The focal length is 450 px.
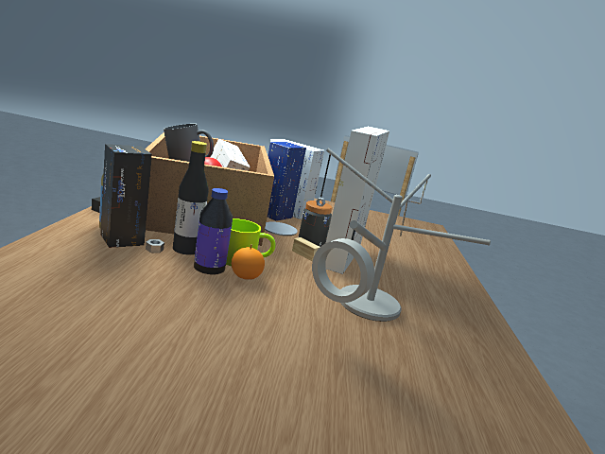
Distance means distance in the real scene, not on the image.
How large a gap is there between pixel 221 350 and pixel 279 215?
0.650 metres

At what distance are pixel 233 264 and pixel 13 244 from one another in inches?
16.36

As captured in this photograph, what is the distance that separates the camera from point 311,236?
3.564 ft

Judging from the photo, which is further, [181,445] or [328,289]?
[328,289]

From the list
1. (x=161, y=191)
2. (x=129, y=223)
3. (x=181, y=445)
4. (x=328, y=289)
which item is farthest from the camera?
(x=161, y=191)

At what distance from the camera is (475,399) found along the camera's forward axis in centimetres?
65.9

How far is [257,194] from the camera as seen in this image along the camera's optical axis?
3.309 feet

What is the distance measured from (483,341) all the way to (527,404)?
0.162m

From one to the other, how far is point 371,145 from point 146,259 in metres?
0.499

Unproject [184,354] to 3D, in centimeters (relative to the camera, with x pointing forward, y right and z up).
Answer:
(61.3, -16.4, -17.7)

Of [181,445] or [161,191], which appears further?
[161,191]

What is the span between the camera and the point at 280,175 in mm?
1216

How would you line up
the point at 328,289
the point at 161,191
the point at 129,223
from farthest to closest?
the point at 161,191
the point at 129,223
the point at 328,289

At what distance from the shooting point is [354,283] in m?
0.957

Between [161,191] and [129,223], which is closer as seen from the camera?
[129,223]

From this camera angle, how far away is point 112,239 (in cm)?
87.6

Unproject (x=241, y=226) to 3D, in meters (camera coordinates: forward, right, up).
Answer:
(0.966, -0.133, 0.001)

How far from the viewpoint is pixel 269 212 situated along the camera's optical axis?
4.127 feet

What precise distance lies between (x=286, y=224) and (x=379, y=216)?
0.417m

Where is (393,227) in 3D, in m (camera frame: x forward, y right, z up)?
(0.814, 0.163, -0.001)

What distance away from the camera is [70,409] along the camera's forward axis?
18.88 inches

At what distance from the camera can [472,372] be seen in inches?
28.54

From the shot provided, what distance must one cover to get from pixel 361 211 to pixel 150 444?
0.658m
